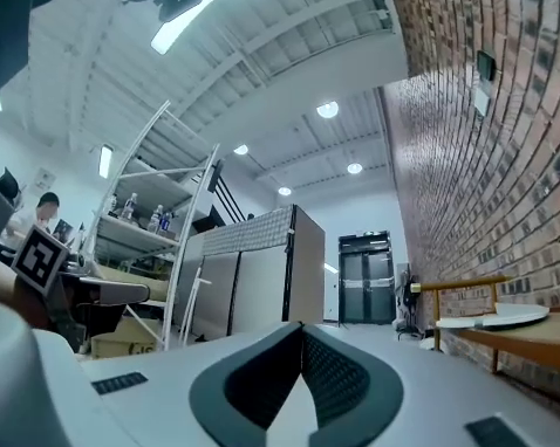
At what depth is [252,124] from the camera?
1.931 m

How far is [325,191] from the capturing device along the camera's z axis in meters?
7.210

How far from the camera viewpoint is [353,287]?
519.4 centimetres

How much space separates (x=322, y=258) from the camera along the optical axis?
7.815ft

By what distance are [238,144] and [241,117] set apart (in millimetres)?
393

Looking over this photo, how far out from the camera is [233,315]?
2.048m

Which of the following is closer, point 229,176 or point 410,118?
point 410,118

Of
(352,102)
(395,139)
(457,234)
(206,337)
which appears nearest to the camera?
(457,234)

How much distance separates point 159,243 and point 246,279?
1146 millimetres

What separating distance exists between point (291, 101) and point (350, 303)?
18.240 ft

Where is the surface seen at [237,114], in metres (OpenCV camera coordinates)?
(-0.511, -1.250, 1.866)

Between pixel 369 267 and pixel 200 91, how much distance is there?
5.871 meters

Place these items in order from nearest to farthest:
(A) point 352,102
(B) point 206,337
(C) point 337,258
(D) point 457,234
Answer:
(D) point 457,234
(B) point 206,337
(A) point 352,102
(C) point 337,258

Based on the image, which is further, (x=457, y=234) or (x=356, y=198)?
(x=356, y=198)

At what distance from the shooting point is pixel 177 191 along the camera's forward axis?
1339mm

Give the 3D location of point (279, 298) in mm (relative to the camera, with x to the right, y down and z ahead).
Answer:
(-18, 750, 1668)

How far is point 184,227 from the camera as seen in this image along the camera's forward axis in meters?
1.216

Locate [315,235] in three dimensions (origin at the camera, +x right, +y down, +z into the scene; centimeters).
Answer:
(47.5, 16.3, 232.0)

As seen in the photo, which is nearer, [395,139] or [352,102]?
[395,139]

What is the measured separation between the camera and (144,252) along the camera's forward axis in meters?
1.687

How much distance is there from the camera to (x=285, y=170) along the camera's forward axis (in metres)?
6.940

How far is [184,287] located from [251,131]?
285.6 cm

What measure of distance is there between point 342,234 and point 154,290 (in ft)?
19.343
